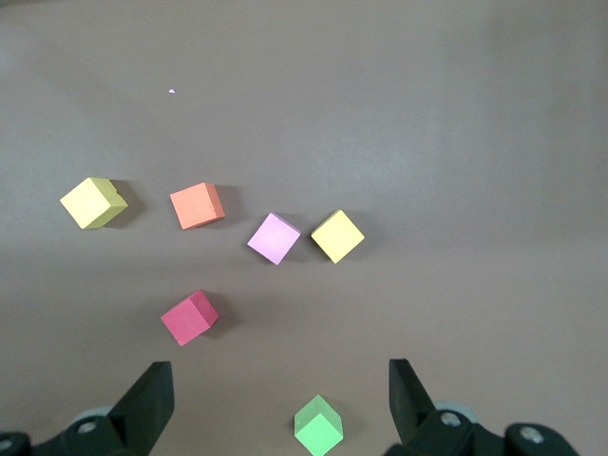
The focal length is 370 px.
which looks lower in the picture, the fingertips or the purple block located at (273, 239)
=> the fingertips
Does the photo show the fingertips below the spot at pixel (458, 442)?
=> no
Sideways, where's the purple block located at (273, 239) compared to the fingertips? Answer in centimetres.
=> 3.8 cm left
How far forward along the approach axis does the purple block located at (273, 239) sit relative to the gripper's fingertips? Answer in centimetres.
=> 42.8 cm
